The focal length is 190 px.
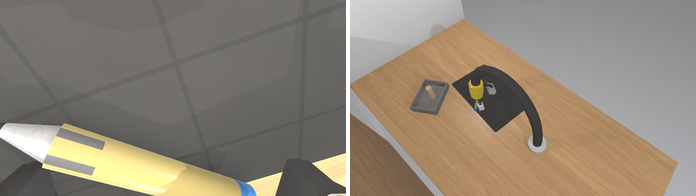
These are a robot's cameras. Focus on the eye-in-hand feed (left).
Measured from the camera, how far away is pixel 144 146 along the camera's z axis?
9.0 cm

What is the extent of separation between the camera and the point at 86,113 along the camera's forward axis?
0.255ft

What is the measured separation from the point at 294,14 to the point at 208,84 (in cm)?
3.8

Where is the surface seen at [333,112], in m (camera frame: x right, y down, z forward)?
(0.077, 0.007, 0.092)

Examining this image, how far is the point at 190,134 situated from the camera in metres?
0.09

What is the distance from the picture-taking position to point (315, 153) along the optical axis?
10.5 centimetres

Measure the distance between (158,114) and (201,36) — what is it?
0.118ft

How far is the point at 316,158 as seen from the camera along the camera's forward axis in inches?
4.24

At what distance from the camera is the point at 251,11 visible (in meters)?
0.07

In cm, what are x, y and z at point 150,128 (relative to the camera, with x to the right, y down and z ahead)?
(-1.0, 1.4, 8.5)

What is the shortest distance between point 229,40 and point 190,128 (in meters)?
0.04

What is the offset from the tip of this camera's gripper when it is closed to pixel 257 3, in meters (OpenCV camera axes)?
(0.030, -0.069, -0.022)

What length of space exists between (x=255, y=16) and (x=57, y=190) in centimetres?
12.1

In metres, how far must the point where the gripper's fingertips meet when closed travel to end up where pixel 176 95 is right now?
0.04

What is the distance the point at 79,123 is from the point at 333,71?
0.11 meters

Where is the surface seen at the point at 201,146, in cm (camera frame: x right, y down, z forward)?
(1.4, 2.4, 9.4)

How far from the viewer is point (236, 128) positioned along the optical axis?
9.0cm

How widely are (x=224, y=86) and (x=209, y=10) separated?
1.17 inches

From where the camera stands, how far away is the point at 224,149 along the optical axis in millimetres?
97

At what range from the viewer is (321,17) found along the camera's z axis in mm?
68
